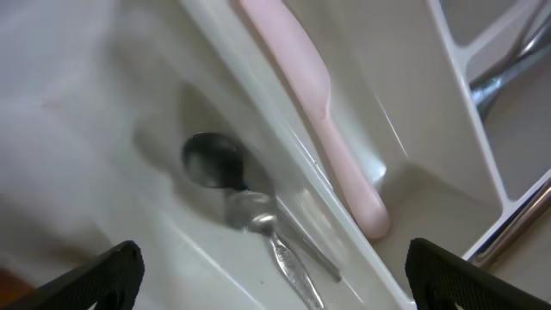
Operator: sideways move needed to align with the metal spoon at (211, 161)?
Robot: Roughly 3.2 cm to the left for the metal spoon at (211, 161).
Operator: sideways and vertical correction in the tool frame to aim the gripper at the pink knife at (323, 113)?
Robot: The sideways and vertical offset from the gripper's axis to the pink knife at (323, 113) is 2.7 cm to the right and 2.4 cm up.
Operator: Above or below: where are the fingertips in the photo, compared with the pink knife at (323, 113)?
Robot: The fingertips appear below the pink knife at (323, 113) in the photo.
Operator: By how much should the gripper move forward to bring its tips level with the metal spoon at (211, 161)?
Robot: 5.6 cm.
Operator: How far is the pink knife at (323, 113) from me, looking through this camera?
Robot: Close to 15.8 cm.
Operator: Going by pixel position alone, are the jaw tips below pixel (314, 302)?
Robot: No.
